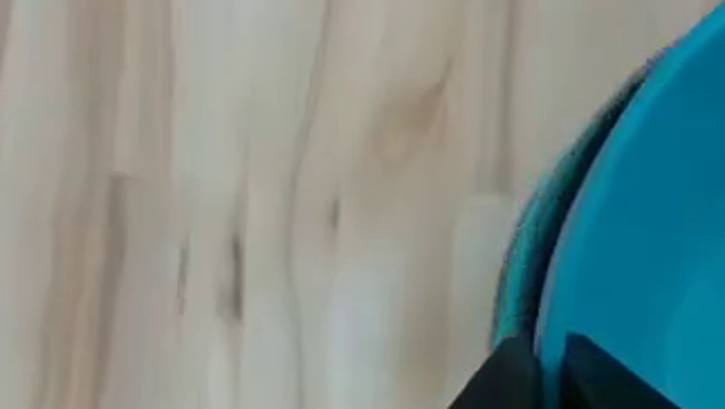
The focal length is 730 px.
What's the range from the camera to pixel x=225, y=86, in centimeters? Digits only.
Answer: 28.9
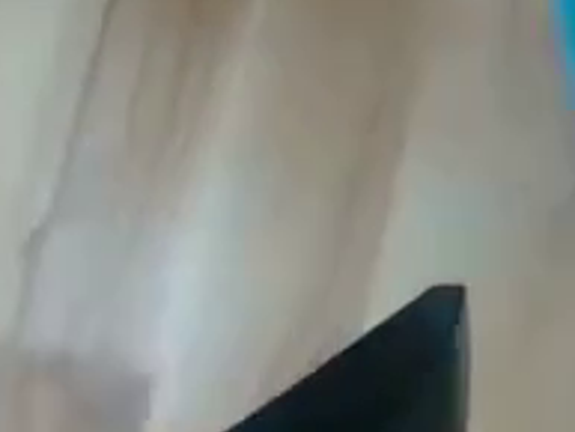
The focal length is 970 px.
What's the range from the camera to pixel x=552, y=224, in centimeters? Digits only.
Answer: 22.5
